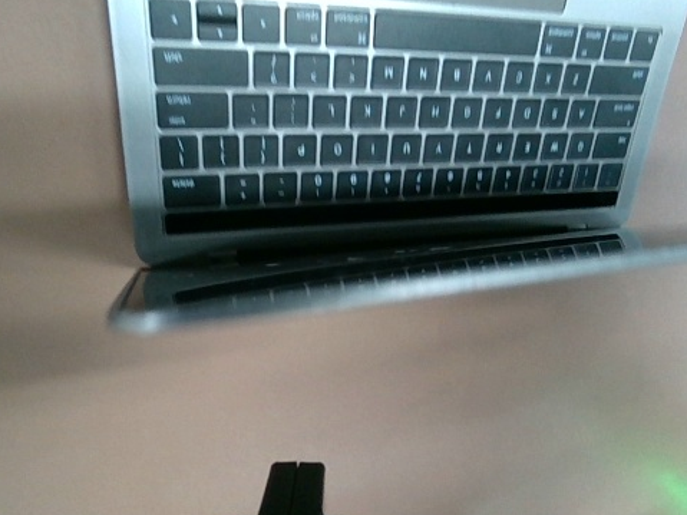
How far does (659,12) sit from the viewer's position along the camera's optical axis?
311 millimetres

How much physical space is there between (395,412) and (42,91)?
10.85 inches

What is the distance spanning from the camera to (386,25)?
264 mm

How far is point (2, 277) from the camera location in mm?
253

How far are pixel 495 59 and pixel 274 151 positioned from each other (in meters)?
0.123

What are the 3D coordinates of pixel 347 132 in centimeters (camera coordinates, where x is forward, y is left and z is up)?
(27.8, -0.2, 6.1)

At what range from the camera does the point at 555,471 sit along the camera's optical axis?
46.3 centimetres

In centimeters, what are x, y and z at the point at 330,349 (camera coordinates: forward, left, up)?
(33.3, 0.8, -5.5)

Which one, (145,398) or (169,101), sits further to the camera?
(145,398)

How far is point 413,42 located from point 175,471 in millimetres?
276

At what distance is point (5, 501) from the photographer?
0.299 metres

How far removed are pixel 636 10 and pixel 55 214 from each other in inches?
12.40

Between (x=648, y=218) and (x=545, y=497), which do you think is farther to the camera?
(x=545, y=497)

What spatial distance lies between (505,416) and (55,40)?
366 millimetres

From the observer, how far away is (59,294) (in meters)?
0.265

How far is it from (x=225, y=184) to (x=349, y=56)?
8.3 cm

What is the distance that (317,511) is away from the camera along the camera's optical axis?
0.426 ft

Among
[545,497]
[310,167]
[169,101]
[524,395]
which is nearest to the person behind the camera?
[169,101]

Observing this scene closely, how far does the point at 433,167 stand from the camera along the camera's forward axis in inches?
11.90

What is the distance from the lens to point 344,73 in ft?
0.873

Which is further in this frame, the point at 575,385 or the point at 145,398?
the point at 575,385

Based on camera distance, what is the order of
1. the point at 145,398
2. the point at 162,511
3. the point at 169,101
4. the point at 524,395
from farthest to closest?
the point at 524,395 → the point at 162,511 → the point at 145,398 → the point at 169,101

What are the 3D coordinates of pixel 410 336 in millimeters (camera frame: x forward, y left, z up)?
(350, -42, -50)
